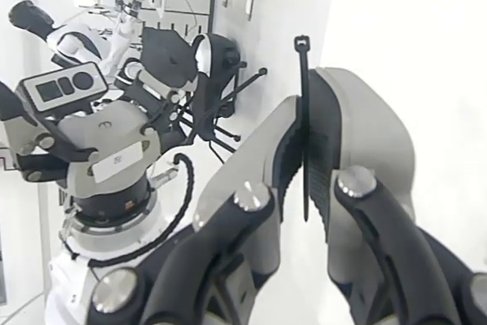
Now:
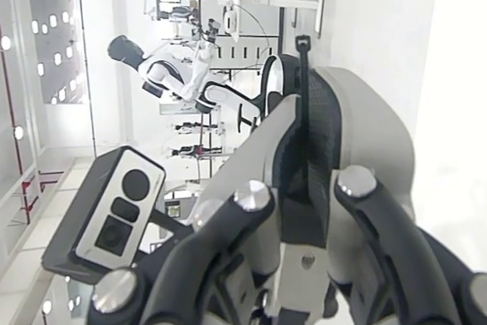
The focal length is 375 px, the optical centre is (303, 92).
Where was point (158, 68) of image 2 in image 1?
[71, 40]
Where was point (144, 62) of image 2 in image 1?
[54, 32]
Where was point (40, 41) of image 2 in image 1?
out of view
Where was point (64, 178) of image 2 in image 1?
out of view
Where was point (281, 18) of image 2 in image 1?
out of view
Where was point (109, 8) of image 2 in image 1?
out of view
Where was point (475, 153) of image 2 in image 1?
hidden
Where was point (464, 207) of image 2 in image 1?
hidden
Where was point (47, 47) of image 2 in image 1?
out of view
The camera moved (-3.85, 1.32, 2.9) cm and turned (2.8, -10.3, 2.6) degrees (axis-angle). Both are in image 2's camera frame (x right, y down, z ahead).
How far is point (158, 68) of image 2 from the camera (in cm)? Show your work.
Match in image 1: (71, 40)
Lens distortion: small
With the camera's turn undone = (71, 40) rotated by (-2.8, 10.3, -2.6) degrees = (155, 70)
Parallax in x = 155 - 158 = -3 px, too small to triangulate
Estimated depth: about 270.5 cm
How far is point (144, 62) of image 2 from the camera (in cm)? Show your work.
Match in image 1: (54, 32)
Lens distortion: small
With the camera's turn undone = (54, 32) rotated by (-2.8, 10.3, -2.6) degrees = (141, 64)
Parallax in x = 141 - 144 = -3 px, too small to triangulate
Estimated depth: about 272.7 cm
